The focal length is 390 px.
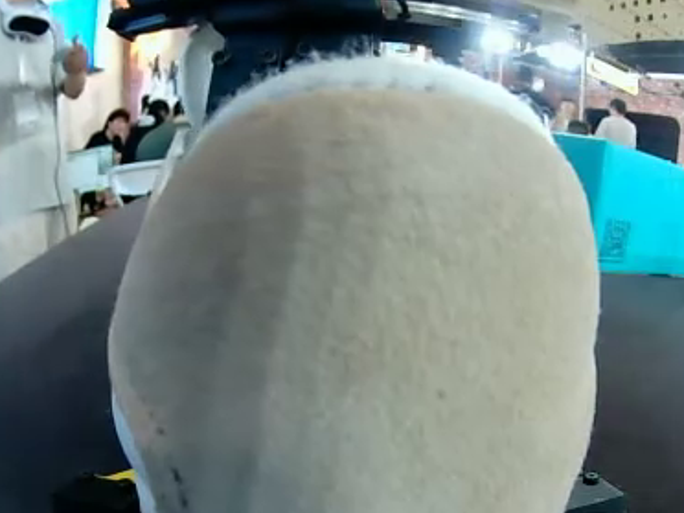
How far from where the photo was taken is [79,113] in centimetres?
297.1

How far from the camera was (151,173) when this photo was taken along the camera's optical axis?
1.566 metres

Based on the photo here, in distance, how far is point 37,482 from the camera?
0.335 ft

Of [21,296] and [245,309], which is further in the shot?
[21,296]

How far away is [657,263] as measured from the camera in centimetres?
35.6

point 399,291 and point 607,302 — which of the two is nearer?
point 399,291

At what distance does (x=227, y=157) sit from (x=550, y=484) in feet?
0.213

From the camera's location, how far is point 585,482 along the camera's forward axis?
0.067 m

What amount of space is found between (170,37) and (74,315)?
205.86 inches

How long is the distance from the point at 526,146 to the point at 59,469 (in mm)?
187

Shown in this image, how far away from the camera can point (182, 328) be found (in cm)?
4.5

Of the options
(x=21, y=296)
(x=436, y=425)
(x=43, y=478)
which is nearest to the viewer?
(x=436, y=425)

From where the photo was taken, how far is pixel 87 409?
0.150 meters

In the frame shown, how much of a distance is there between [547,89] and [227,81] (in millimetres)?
5359

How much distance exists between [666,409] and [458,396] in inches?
8.21

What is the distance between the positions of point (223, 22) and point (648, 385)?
0.884 feet

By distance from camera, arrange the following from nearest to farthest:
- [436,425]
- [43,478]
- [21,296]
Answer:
[436,425] < [43,478] < [21,296]

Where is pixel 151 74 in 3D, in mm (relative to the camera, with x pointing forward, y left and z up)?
(3925, 2249, 2293)

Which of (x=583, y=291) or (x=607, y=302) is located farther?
(x=607, y=302)

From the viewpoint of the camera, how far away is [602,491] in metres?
0.061

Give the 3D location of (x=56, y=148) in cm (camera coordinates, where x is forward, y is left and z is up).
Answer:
(79.0, 74.1, 32.0)

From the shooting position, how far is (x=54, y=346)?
202 millimetres

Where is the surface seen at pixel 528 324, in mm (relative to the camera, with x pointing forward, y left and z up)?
(44, -23, -8)
